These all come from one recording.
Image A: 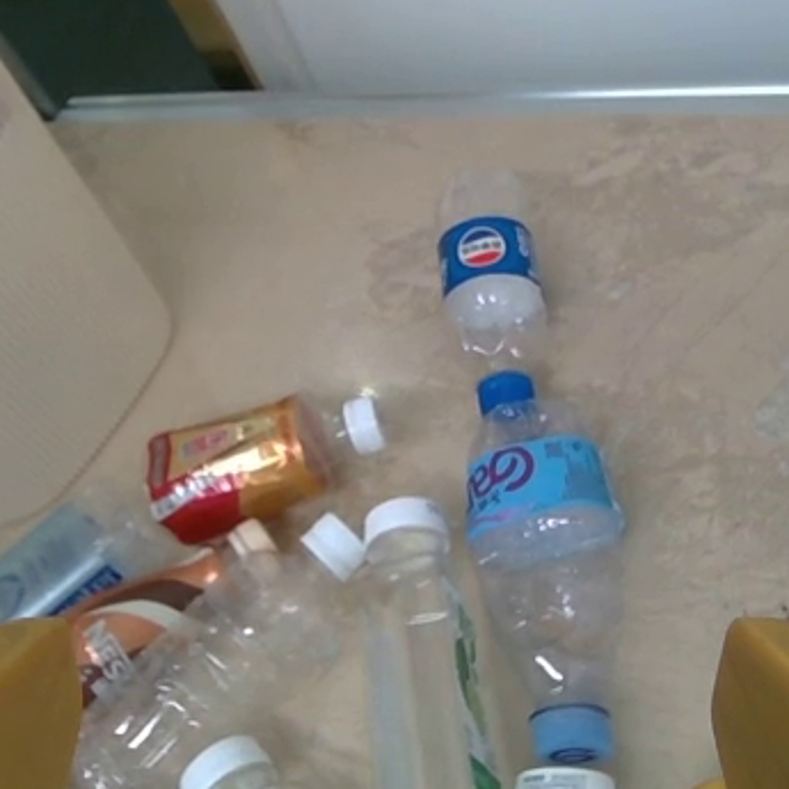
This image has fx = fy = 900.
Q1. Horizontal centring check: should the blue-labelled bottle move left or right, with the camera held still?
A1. Left.

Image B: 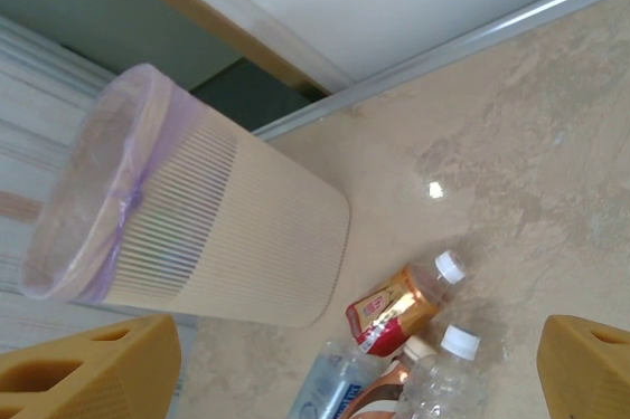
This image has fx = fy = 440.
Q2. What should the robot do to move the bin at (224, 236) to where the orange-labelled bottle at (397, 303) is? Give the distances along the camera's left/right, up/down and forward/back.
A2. Right: 6.9 inches; down: 2.5 inches; back: 0.8 inches.

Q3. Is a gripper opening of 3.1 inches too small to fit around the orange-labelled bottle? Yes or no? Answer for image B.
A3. No.

